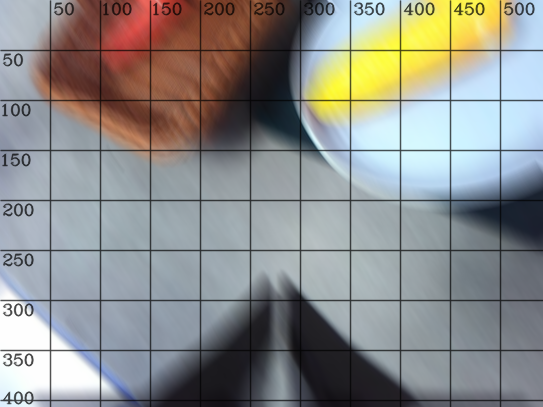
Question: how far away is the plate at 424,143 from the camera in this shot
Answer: 10.4 inches

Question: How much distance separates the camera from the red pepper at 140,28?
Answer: 13.7 inches

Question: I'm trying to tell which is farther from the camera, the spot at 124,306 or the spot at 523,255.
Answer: The spot at 124,306

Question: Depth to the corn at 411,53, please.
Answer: 9.5 inches

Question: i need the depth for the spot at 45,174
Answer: 15.4 inches

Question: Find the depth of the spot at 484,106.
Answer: 10.1 inches

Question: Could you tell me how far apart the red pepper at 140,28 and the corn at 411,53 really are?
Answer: 9.5 inches

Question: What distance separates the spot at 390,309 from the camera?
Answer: 9.8 inches

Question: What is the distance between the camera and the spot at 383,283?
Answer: 10.0 inches

